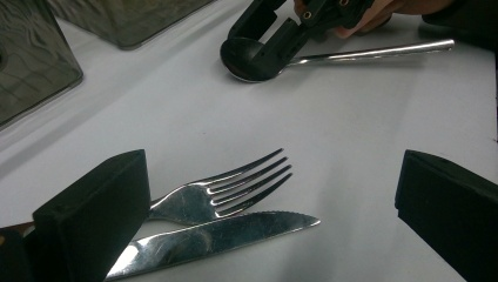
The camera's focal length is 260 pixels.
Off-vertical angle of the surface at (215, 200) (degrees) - 86 degrees
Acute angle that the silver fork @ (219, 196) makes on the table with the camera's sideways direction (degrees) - 21 degrees
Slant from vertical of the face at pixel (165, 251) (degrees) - 83 degrees
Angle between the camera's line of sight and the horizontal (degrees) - 53 degrees
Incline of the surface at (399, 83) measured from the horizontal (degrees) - 0 degrees
